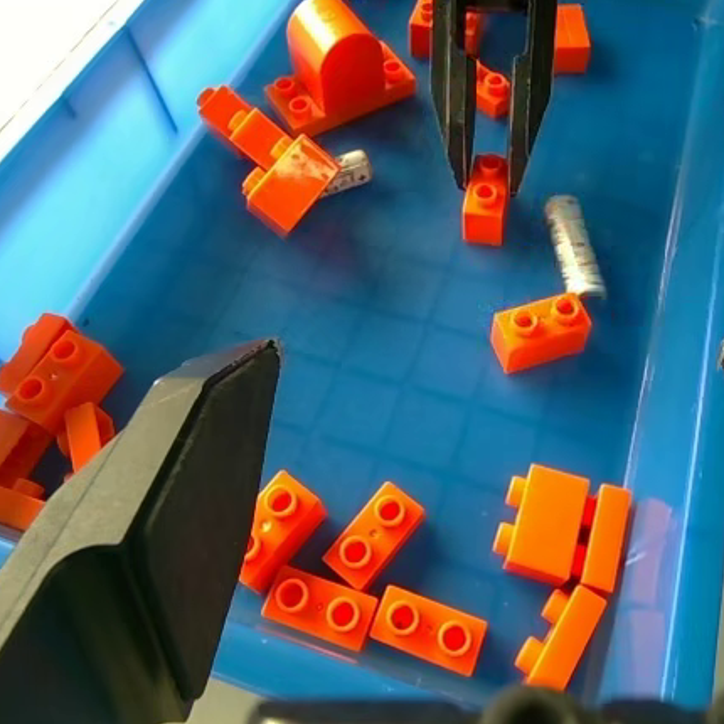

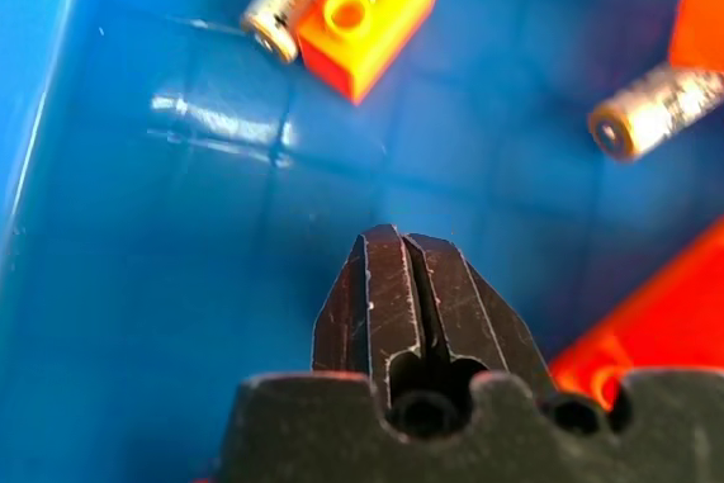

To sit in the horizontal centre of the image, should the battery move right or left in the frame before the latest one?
Left
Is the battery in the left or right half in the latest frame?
Right
